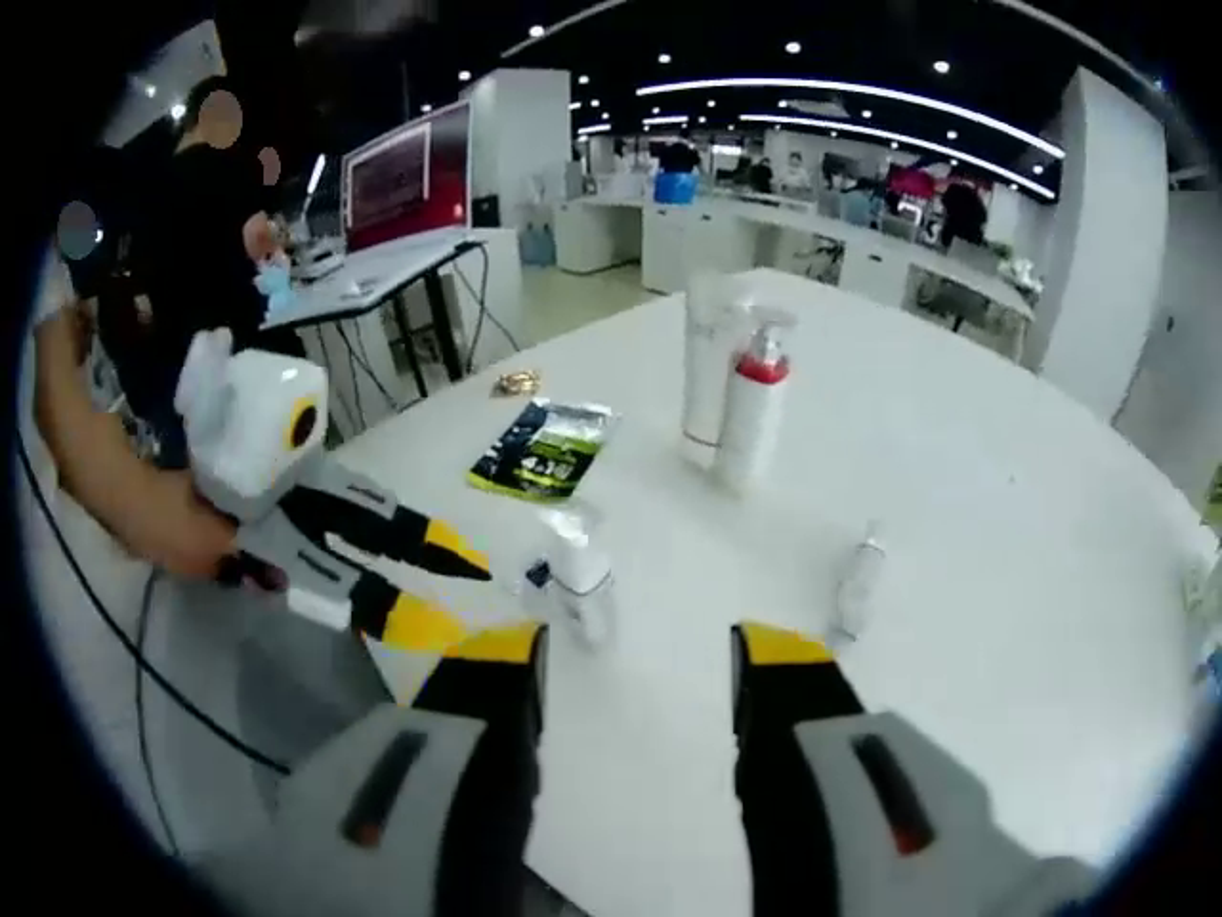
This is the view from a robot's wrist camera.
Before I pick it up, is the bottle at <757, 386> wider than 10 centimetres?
no
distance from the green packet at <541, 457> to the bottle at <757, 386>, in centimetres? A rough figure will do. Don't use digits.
twenty-three centimetres
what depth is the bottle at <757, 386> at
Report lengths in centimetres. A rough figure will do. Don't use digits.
twenty-nine centimetres
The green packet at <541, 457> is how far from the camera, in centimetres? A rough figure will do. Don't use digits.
forty centimetres
